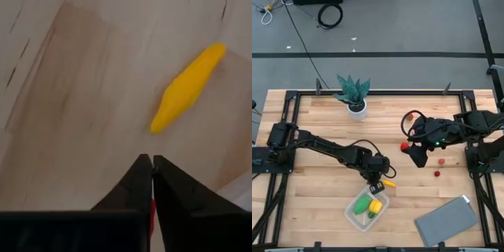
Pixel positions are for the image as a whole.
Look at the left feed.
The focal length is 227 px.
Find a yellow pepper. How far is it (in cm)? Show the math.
Pixel: (187, 87)
Opposite edges: (150, 131), (223, 43)
Size in the image = √((223 - 150)² + (131 - 43)²) = 114 px
True size ≈ 6.9 cm
Depth = focal length · true size / size in the image = 227 · 6.9 / 114 = 13.7 cm
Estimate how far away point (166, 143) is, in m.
0.137
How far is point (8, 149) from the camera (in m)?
0.116
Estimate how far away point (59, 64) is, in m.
0.119
